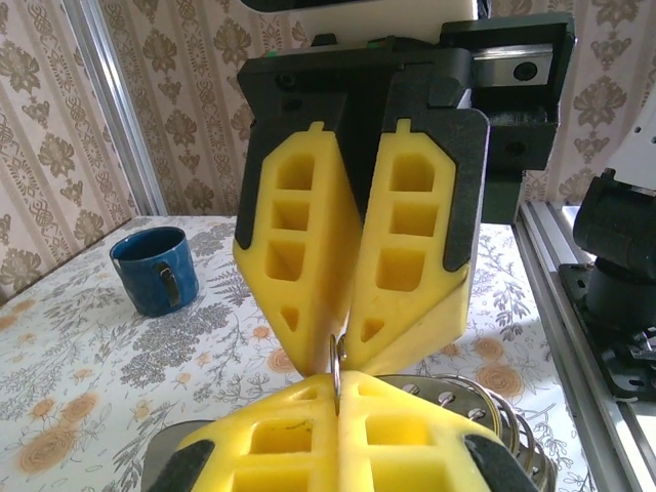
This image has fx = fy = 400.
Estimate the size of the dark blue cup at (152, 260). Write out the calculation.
Actual span: about 11.6 cm
Endpoints: (142, 230), (170, 312)
Span in pixels = sqrt((170 - 142)^2 + (312 - 230)^2) = 87 px
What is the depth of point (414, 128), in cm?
10.1
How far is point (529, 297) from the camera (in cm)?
45.4
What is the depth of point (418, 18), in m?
0.12
